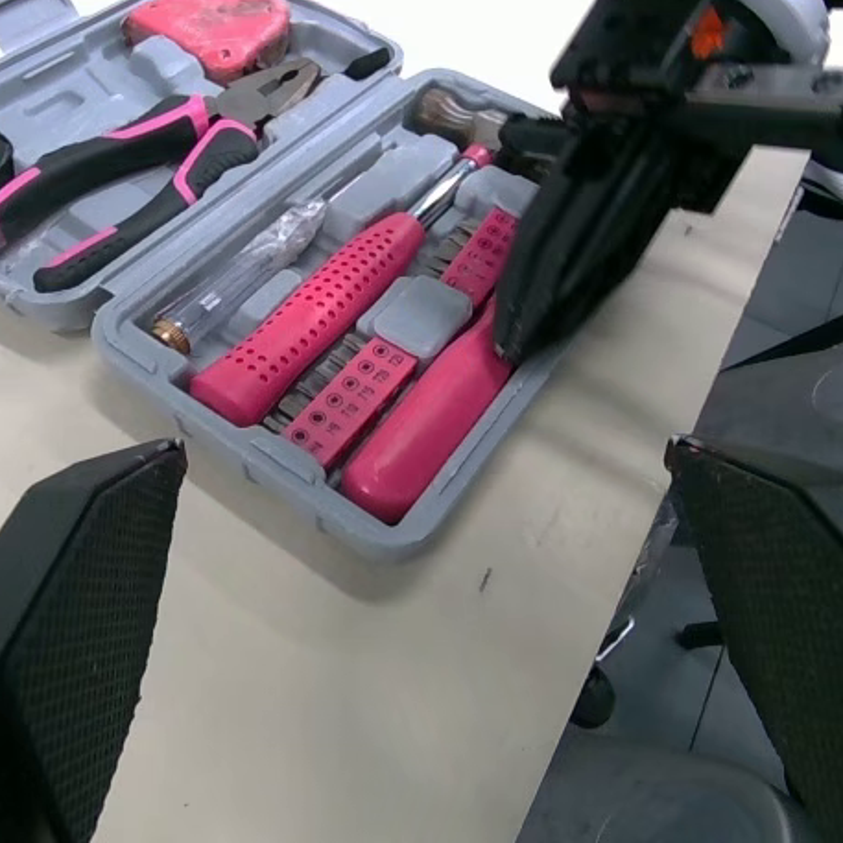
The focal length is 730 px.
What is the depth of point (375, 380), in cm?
21.2
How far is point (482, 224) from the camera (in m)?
0.256
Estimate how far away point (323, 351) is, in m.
0.224
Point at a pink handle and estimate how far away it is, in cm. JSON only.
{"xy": [421, 410], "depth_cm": 20.3}
